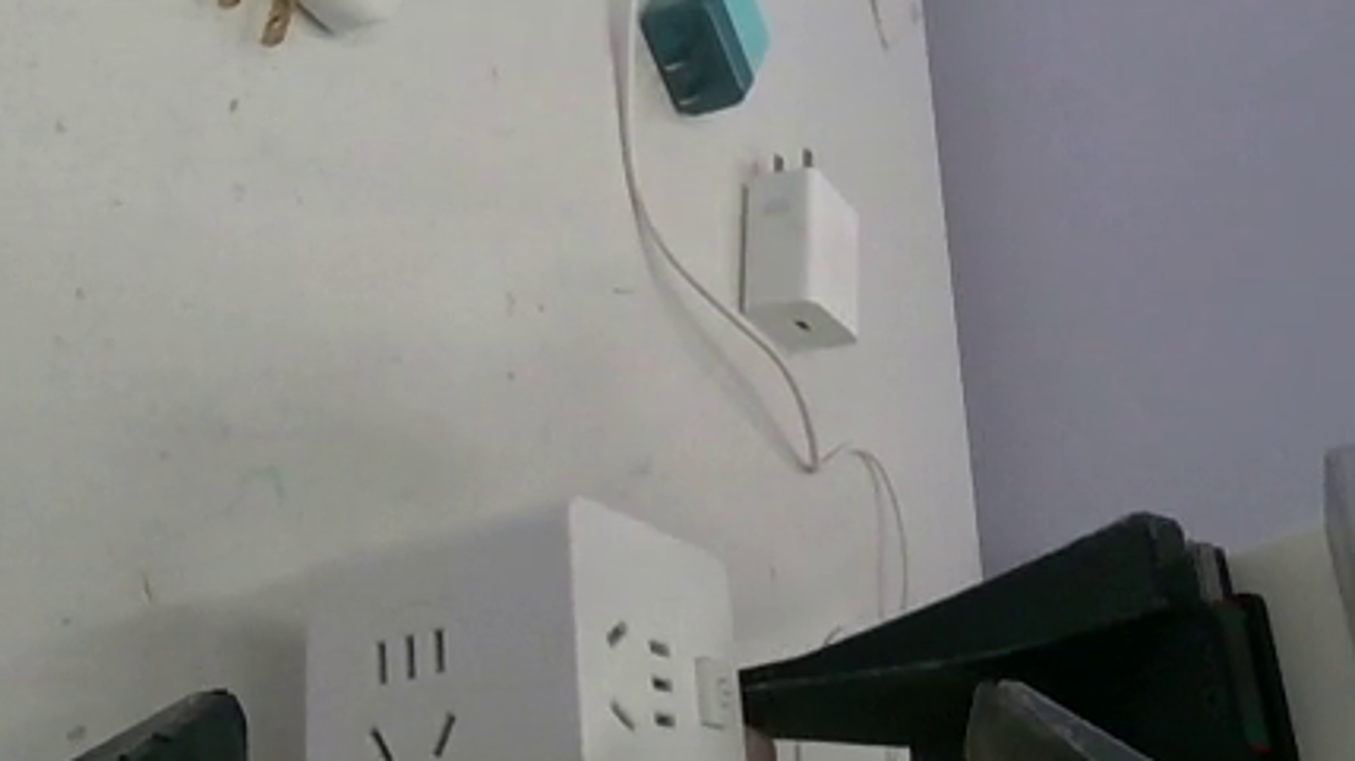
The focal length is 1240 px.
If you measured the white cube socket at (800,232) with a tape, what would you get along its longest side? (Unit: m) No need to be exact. 0.07
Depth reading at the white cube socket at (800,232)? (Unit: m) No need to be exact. 0.47
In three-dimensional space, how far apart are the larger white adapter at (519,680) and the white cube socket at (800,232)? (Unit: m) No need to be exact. 0.32
